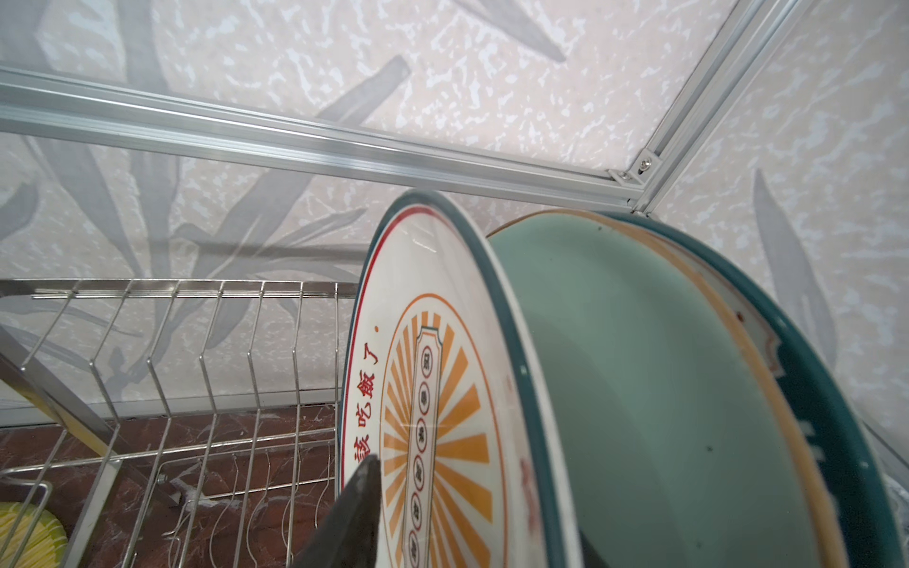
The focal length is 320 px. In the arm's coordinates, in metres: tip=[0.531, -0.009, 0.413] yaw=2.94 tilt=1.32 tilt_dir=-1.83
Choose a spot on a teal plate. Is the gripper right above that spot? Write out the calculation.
Teal plate: at (806, 383)
Going straight down, the gripper lands at: (438, 469)
Error right in the picture ≈ 0.081 m
Error up in the picture ≈ 0.006 m
Picture right, in the arm's axes = (cos(yaw), sin(yaw)) = (cos(2.94), sin(2.94)) = (-0.980, 0.200)
Picture up, in the arm's axes = (-sin(yaw), cos(yaw)) = (-0.200, -0.980)
Move = error right · picture right + error up · picture up = 0.081 · (-0.980, 0.200) + 0.006 · (-0.200, -0.980) = (-0.081, 0.010) m
Target = tip + move = (0.531, -0.009) + (-0.081, 0.010) = (0.450, 0.001) m
Length of the move = √((-0.081)² + 0.010²) = 0.082 m
Lined up (within 0.02 m)? 0.082 ≥ 0.02, so no
